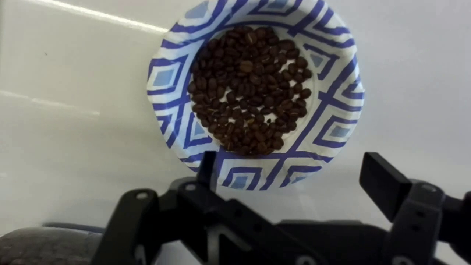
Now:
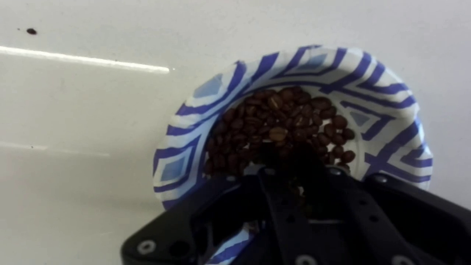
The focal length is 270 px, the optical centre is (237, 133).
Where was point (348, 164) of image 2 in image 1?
[305, 100]
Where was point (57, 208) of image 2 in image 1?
[62, 112]
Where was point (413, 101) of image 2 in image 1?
[353, 43]
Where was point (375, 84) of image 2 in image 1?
[325, 25]
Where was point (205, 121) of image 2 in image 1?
[192, 42]
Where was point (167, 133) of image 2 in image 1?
[161, 45]
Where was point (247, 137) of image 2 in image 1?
[225, 66]
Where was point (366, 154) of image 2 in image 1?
[319, 91]
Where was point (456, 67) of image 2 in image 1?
[397, 27]
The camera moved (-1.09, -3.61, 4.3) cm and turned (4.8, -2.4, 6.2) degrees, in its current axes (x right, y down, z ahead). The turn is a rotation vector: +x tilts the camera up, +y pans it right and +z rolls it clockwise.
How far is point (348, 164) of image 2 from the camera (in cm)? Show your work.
In image 1: (305, 100)
Lens distortion: small
With the camera's turn undone = (305, 100) rotated by (-4.8, 2.4, -6.2) degrees = (314, 115)
Shift in y = 115 - 164 = -49 px
Pixels from centre = 115 - 133 = -18 px
Depth = (focal length * move down - pixels from centre * move ahead) / shift = (270 * (-3.61) - (-18) * 4.3) / (-49) = (-974.7 - (-77.4)) / (-49) = -897.3 / (-49) = 18.3 cm
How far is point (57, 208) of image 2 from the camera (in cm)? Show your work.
In image 1: (62, 112)
Lens distortion: small
With the camera's turn undone = (62, 112) rotated by (-4.8, 2.4, -6.2) degrees = (78, 153)
Shift in y = 153 - 208 = -55 px
Pixels from centre = 153 - 133 = 20 px
Depth = (focal length * move down - pixels from centre * move ahead) / shift = (270 * (-3.61) - 20 * 4.3) / (-55) = (-974.7 - 86) / (-55) = -1060.7 / (-55) = 19.3 cm
